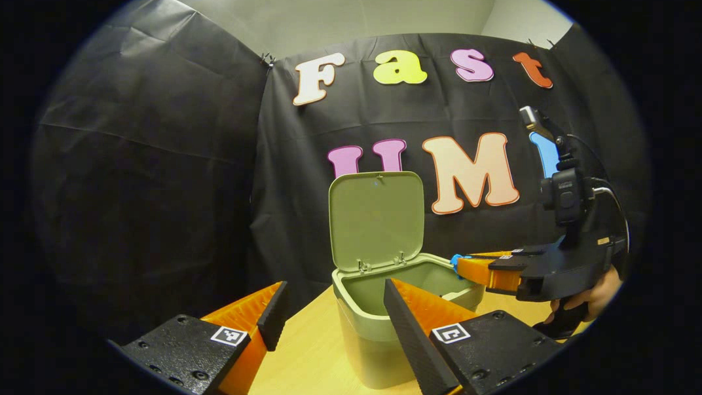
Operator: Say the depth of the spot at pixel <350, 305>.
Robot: 231 mm
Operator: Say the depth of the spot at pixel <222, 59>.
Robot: 529 mm
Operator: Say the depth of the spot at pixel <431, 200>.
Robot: 678 mm
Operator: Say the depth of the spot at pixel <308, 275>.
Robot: 868 mm
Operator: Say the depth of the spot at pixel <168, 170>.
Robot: 406 mm
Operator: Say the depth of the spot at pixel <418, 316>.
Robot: 92 mm
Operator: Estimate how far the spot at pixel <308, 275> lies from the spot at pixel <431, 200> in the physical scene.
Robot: 627 mm
